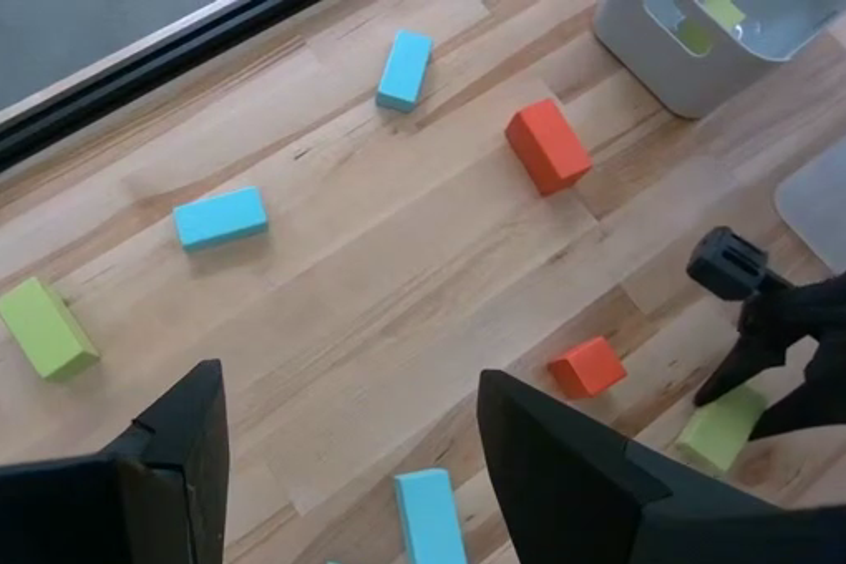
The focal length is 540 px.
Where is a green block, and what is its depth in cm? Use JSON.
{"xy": [43, 325], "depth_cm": 32.9}
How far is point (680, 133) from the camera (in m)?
0.426
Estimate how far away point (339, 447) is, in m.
0.350
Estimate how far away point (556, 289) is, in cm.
38.7
